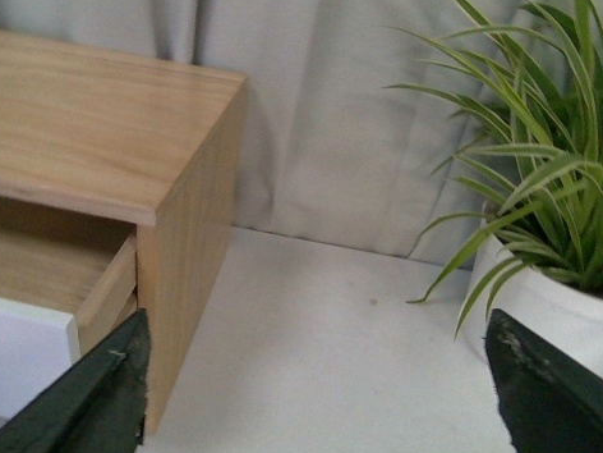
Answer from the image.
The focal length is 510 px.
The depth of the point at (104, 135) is 13.3in.
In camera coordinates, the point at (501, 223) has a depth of 18.5in.
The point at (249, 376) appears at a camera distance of 18.0in.
